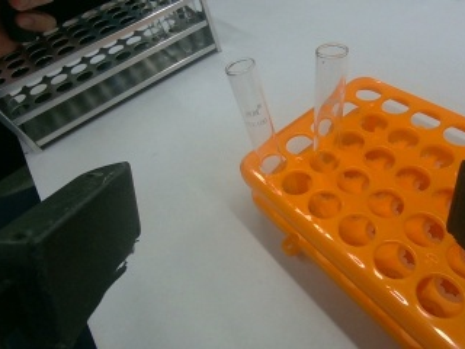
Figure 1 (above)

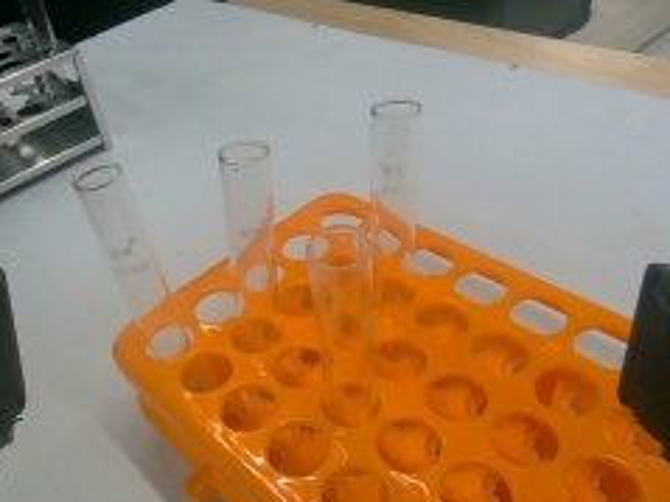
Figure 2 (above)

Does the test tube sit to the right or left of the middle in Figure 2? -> Left
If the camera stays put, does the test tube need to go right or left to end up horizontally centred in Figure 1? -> Left
